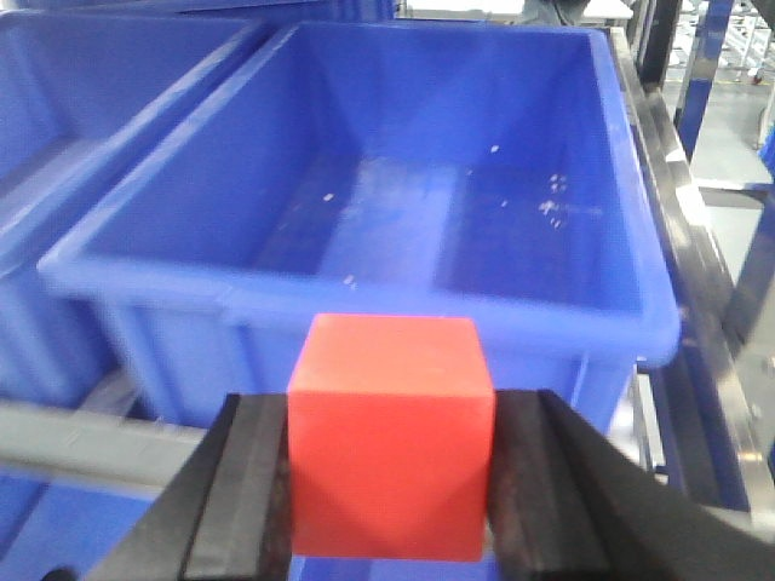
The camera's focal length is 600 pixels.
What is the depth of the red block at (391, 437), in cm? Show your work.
Physical span ~ 3.4 cm
Opposite edges: (288, 434), (492, 440)
Apparent span = sqrt((492 - 288)**2 + (440 - 434)**2) = 204 px
Distance from the camera = focal length * physical span / apparent span = 600 * 3.4 / 204 = 10.0 cm
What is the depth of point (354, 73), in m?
0.687
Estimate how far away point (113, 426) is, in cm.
43.2
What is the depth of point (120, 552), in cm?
7.1
